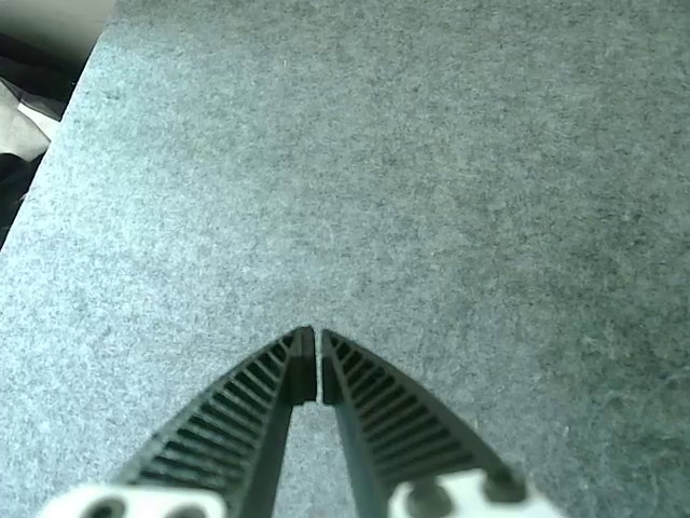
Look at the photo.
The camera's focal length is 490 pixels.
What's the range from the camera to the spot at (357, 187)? 14.8 inches
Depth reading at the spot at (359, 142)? 15.2 inches
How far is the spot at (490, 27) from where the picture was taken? 15.5 inches
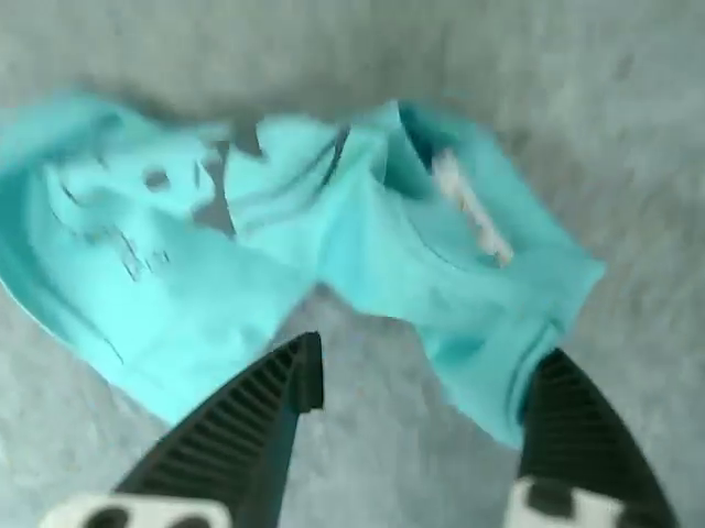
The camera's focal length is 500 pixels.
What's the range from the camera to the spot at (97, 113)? 9.3 inches
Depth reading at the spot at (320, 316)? 10.4 inches
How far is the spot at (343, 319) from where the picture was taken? 10.4 inches
